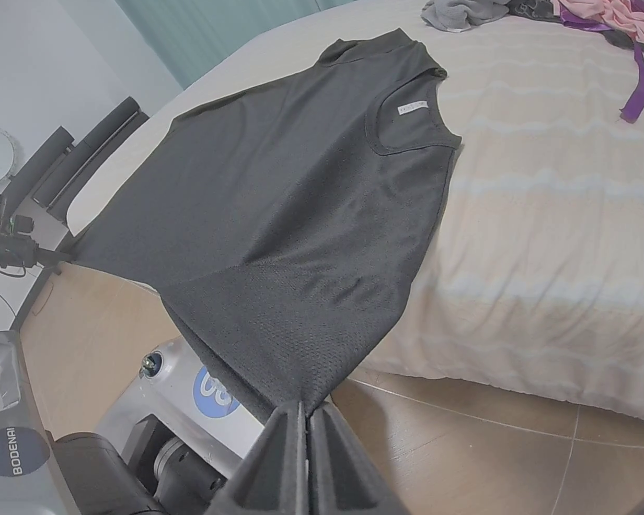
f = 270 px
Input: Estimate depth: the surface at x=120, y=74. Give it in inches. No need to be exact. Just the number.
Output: 67
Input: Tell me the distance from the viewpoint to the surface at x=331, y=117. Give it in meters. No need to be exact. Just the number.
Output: 0.29
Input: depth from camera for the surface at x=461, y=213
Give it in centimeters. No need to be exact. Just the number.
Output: 17
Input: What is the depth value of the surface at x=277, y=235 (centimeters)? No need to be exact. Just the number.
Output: 20
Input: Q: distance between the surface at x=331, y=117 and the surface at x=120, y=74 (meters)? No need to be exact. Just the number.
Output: 2.65
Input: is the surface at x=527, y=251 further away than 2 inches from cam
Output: Yes.
